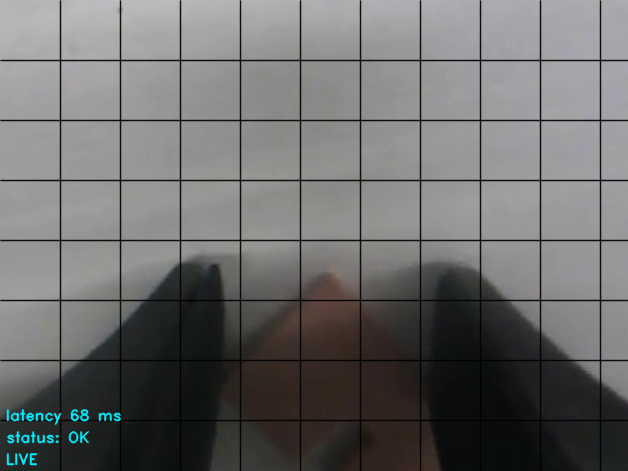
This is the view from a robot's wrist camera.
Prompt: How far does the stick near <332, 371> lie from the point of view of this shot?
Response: 13 centimeters or so.

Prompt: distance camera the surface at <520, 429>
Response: Roughly 8 centimeters.

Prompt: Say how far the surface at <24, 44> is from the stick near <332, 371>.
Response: I'd say 7 centimeters.

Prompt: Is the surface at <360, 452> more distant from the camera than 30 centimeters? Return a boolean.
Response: false

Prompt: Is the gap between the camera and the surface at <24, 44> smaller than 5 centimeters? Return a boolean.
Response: false

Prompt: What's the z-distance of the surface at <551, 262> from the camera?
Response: About 12 centimeters from the camera.

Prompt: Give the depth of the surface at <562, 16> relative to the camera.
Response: I'd estimate 12 centimeters.

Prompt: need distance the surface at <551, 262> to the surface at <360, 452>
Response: Straight line: 4 centimeters.

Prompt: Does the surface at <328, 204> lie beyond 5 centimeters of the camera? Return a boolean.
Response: true

